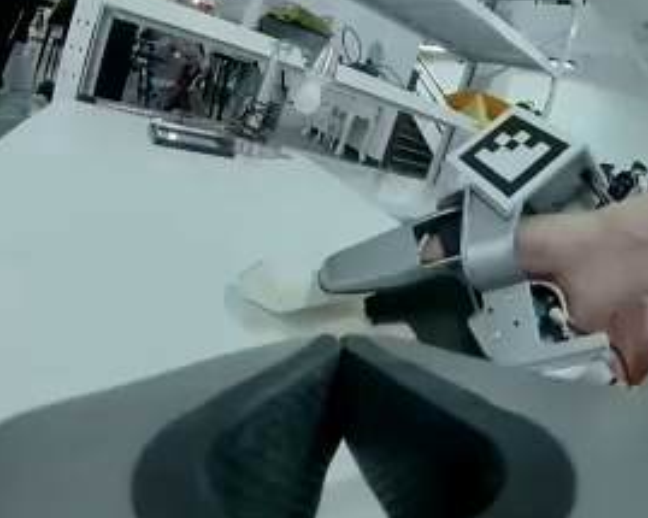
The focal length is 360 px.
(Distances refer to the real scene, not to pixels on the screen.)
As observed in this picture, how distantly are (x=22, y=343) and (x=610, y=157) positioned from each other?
5446mm

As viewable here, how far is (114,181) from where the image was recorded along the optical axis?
0.378m

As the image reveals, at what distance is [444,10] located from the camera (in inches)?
44.56

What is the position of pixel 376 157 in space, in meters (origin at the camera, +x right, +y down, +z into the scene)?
(0.607, -1.134, 3.990)

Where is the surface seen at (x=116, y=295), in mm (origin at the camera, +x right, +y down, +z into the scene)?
(-137, 30, 233)

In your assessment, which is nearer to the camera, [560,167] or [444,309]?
[560,167]

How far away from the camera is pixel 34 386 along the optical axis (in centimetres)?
15.2

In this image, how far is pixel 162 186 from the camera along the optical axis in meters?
0.416

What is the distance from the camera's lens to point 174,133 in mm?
613

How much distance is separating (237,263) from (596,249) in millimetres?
272

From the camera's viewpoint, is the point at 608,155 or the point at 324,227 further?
the point at 608,155

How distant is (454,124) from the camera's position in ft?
3.972

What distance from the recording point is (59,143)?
0.409 meters

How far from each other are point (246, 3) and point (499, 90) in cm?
478.9

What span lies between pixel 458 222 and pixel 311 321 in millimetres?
131

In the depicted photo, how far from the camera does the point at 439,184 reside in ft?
6.931

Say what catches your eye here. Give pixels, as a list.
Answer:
- roll (278, 287)

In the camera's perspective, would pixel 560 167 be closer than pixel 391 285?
Yes
